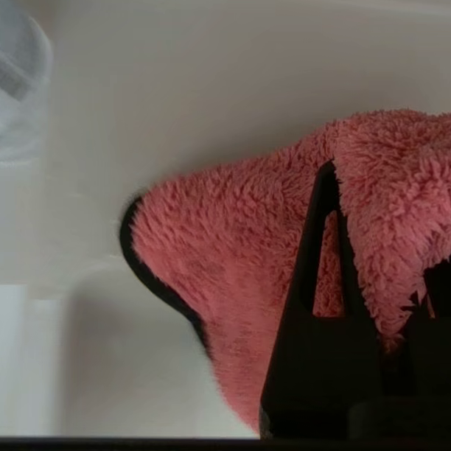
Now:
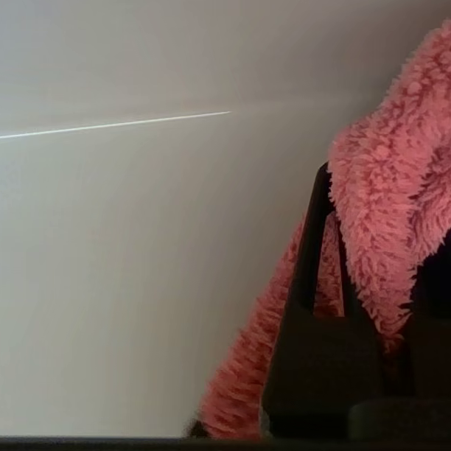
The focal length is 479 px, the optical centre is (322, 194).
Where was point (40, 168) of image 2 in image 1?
[268, 19]
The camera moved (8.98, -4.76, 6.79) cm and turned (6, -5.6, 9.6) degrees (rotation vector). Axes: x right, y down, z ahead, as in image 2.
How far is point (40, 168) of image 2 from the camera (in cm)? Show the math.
In image 1: (268, 19)
Lens distortion: small
Corrected for the turn = (268, 19) rotated by (-6, 5.6, -9.6) degrees = (293, 82)
Shift in x = 293 − 40 = 253 px
Pixels from centre = 293 − 322 = -29 px
Depth = (focal length × move right − pixels from centre × move ahead) / shift = (479 × 8.98 − (-29) × 6.79) / 253 = (4301.42 − (-196.91)) / 253 = 4498.33 / 253 = 17.8 cm
